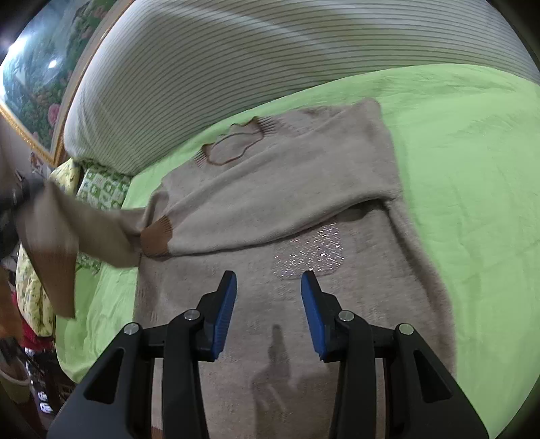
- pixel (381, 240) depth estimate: 0.171 metres
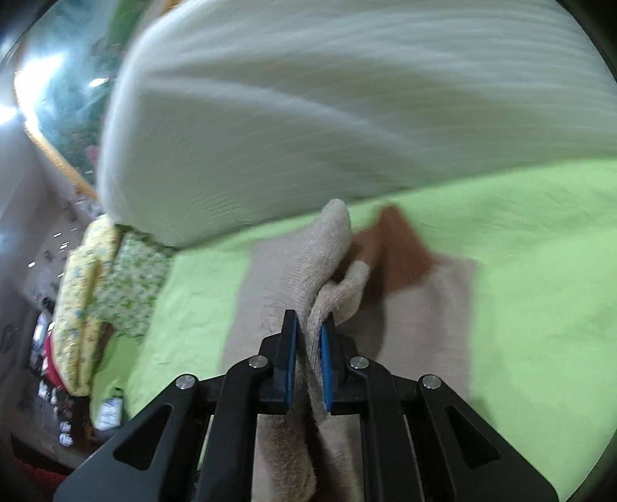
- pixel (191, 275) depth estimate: 0.478 metres
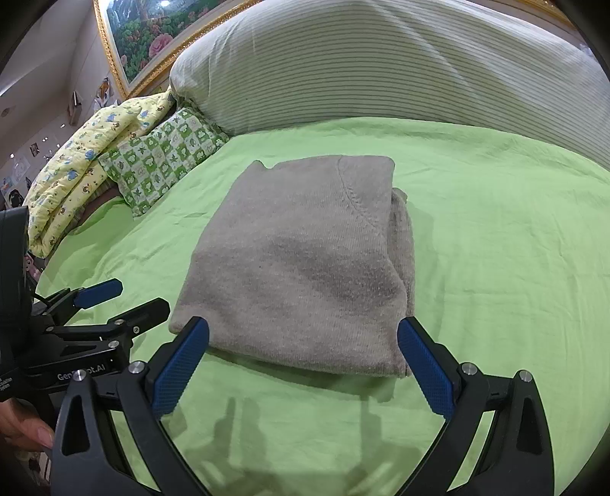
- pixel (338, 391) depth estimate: 0.155 metres
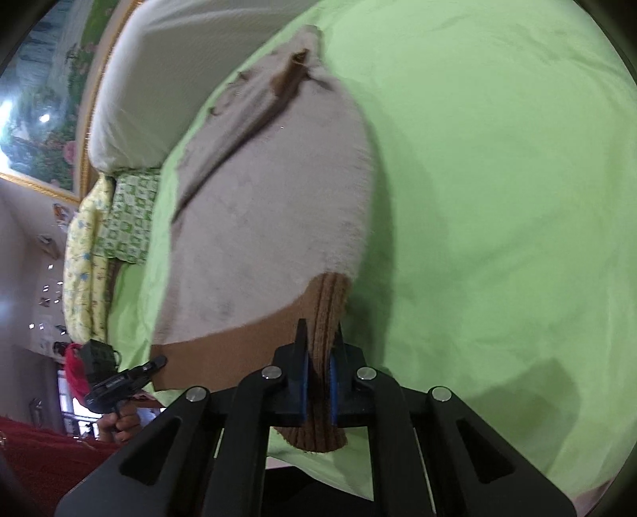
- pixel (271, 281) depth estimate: 0.223 metres
